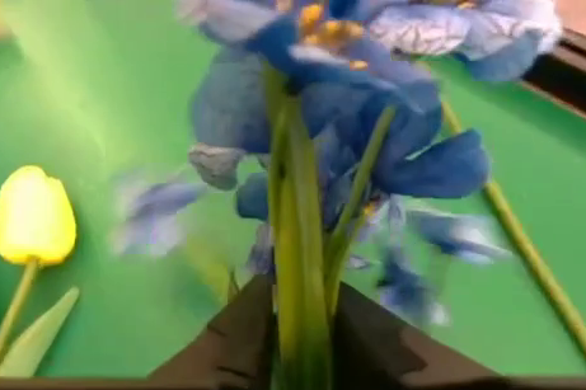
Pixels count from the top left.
Q: Which way and how far, horizontally and vertically, to line the fingers up with the blue sprig at (351,103)? Answer in millimetres. Format: JSON Use signs: + is right and up.
A: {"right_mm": 13, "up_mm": 49}
